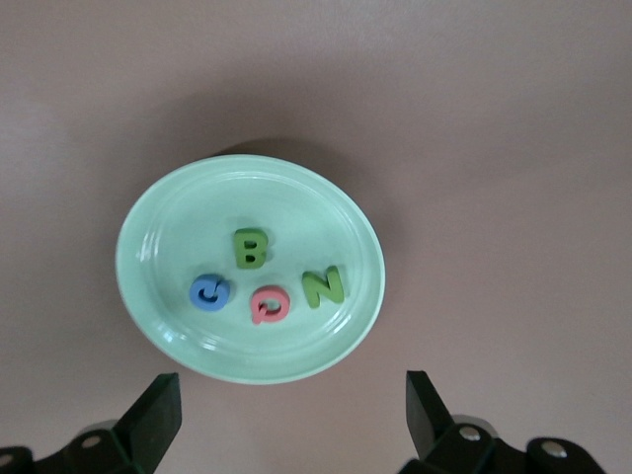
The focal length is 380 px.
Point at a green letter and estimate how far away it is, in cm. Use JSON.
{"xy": [314, 286], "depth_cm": 30.4}
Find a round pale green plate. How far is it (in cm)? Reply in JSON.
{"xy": [179, 229], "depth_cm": 28.9}
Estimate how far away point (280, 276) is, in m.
0.31
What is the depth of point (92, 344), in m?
0.34
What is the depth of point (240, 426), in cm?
38.9
